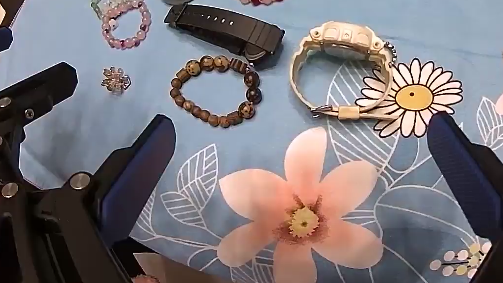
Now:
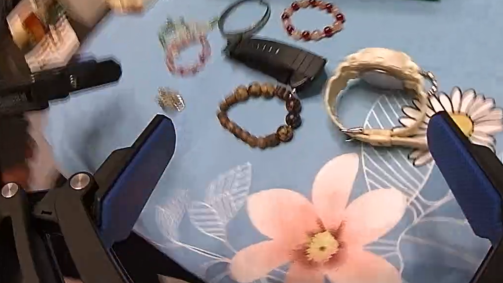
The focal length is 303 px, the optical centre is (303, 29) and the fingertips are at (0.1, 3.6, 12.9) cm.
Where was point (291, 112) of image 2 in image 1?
[252, 88]
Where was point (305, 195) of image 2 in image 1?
[278, 173]
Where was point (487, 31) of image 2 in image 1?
[442, 1]
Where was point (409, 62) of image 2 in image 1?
[374, 37]
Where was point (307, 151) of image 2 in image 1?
[272, 127]
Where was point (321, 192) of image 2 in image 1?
[294, 169]
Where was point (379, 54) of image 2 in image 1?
[345, 31]
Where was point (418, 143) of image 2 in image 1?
[385, 117]
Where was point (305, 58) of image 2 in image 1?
[262, 30]
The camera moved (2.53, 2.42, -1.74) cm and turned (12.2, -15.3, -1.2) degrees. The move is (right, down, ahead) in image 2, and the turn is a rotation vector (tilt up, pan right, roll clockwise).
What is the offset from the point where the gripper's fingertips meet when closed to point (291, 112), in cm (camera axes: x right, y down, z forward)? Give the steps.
In image 1: (252, 88)
Lens distortion: small
Without the rotation = (252, 88) rotated by (-12.2, 15.3, 1.2) degrees = (331, 158)
Shift in y = 158 − 112 = 46 px
Pixels from centre = 158 − 29 = 129 px
Depth = (focal length × move down − pixels from centre × move ahead) / shift = (303 × 2.42 − 129 × (-1.74)) / 46 = (733.26 − (-224.46)) / 46 = 957.72 / 46 = 20.8 cm
Right of the camera ≈ -0.8 cm
Down from the camera ≈ 5.9 cm
Offset = (right, down, depth) − fingertips = (-0.8, 5.9, 20.8) − (0.1, 3.6, 12.9) = (-0.9, 2.3, 7.9) cm
Between the fingers? no
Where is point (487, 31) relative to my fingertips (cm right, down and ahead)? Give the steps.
In image 1: (442, 1)
Lens distortion: too large to triangulate
Depth by eye ≈ 21.3 cm
Right of the camera ≈ 15.0 cm
Down from the camera ≈ 0.2 cm
Offset = (right, down, depth) − fingertips = (15.0, 0.2, 21.3) − (0.1, 3.6, 12.9) = (14.9, -3.4, 8.4) cm
Between the fingers? no
